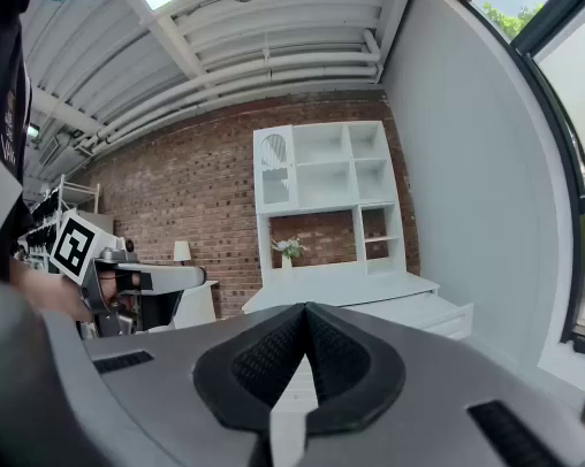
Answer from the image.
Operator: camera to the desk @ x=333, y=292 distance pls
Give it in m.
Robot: approximately 0.954m
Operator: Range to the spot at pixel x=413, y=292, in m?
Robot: approximately 0.748m
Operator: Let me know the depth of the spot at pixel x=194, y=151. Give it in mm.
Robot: approximately 1659mm
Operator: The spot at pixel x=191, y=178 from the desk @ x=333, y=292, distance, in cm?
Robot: approximately 172.3cm
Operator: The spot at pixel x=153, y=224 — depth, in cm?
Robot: approximately 171.5cm
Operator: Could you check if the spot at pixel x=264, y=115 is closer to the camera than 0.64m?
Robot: no
